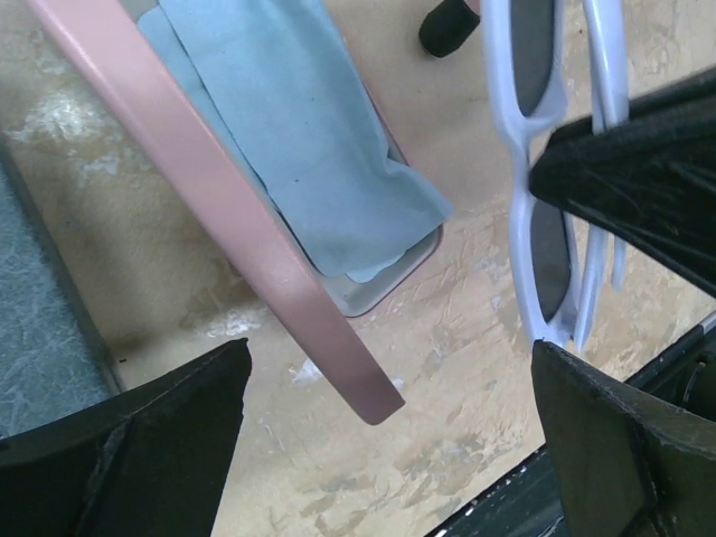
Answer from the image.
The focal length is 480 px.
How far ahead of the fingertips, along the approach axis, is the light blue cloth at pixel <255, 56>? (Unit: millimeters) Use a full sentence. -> Only counting the approach direction, the light blue cloth at pixel <255, 56> is forward of the fingertip plane by 102 mm.
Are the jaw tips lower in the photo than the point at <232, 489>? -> No.
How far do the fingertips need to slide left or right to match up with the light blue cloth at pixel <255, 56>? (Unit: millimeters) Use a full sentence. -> Centering the tool tip on the light blue cloth at pixel <255, 56> calls for a sideways translation of 53 mm to the left.
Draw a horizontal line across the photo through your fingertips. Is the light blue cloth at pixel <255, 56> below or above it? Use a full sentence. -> The light blue cloth at pixel <255, 56> appears above the fingertips in the photo.
